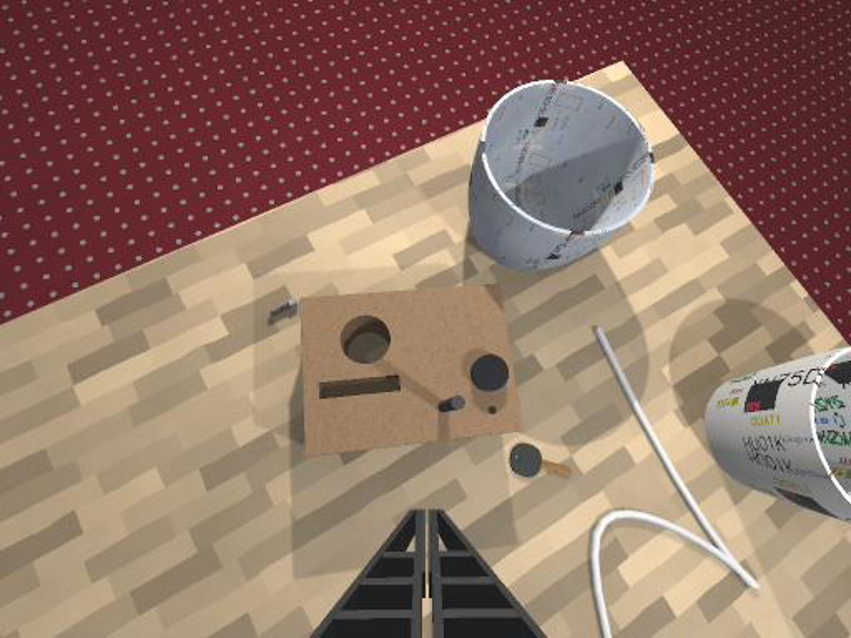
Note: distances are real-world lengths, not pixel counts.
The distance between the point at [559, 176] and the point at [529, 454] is 27.5 cm.
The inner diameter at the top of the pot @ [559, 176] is 13.2 cm.
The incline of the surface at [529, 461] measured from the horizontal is 0°.
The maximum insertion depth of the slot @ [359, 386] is 2.0 cm.
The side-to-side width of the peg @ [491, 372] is 2.7 cm.
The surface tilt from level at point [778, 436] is 85°.
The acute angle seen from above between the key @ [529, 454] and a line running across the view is 15°.
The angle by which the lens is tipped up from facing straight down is 16°.
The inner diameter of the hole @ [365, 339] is 3.8 cm.
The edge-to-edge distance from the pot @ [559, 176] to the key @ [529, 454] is 15.7 cm.
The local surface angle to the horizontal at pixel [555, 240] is 89°.
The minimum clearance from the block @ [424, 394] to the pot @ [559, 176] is 3.3 cm.
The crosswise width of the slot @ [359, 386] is 1.2 cm.
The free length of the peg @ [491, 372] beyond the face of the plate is 1.1 cm.
